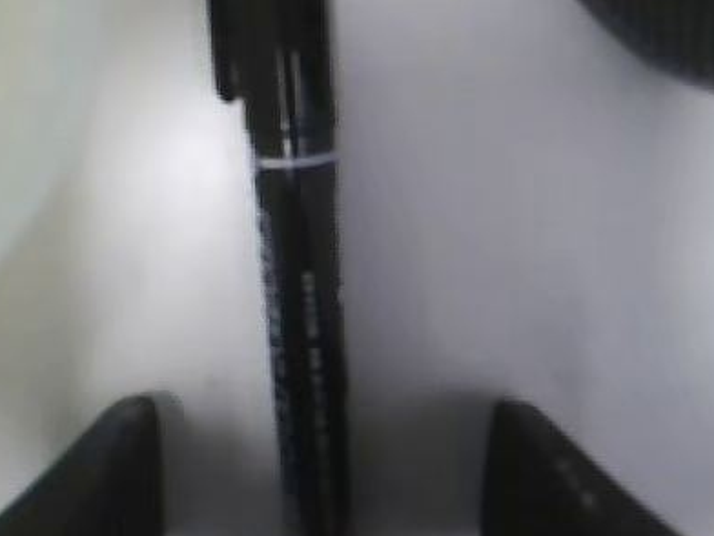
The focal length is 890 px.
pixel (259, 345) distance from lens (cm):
12.0
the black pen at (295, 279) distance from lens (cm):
11.2
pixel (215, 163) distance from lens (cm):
11.3
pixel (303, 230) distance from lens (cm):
11.0
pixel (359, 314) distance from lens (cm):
12.0
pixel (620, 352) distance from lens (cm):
12.4
